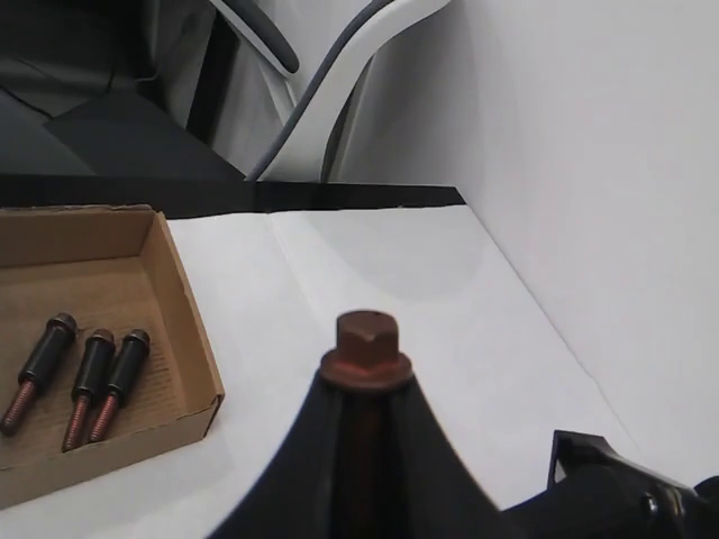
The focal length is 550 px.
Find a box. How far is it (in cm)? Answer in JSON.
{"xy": [185, 303], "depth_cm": 35.3}
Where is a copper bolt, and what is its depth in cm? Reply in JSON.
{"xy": [365, 346], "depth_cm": 10.1}
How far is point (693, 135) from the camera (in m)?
0.471
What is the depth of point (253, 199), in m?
0.511
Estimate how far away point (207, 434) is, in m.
0.333
